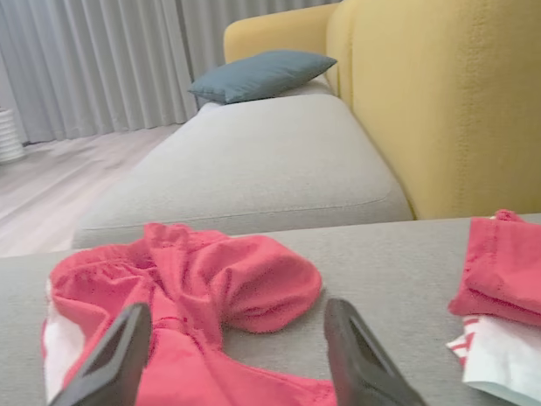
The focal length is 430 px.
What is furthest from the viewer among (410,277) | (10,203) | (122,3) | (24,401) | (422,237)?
(122,3)

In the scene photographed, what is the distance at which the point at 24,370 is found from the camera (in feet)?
0.892

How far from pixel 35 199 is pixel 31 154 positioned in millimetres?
1625

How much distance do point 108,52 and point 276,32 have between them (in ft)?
5.632

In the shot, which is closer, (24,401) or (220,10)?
(24,401)

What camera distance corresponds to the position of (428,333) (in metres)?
0.269

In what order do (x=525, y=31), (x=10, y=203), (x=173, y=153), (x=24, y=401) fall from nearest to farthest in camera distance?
1. (x=24, y=401)
2. (x=525, y=31)
3. (x=173, y=153)
4. (x=10, y=203)

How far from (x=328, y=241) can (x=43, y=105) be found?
424.3 centimetres

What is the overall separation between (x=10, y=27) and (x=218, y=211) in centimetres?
404.1

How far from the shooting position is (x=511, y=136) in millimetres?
546

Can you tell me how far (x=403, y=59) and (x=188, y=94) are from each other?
129.35 inches

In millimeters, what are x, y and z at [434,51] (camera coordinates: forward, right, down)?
(606, 207, -189)

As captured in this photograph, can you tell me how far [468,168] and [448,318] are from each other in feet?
1.125

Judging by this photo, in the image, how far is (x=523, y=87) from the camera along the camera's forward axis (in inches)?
20.73

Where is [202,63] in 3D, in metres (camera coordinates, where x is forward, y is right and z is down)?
(3.831, -0.580, -1.151)

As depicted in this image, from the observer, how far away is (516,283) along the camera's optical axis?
0.253 meters

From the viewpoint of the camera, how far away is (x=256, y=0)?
366.4 centimetres

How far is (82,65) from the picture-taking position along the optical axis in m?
3.846

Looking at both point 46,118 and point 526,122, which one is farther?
point 46,118

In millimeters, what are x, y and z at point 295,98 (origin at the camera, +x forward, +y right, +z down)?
(1570, 83, -349)

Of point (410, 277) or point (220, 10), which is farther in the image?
point (220, 10)

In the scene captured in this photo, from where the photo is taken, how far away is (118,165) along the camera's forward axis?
2.668 m

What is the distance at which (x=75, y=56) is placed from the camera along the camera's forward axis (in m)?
3.824
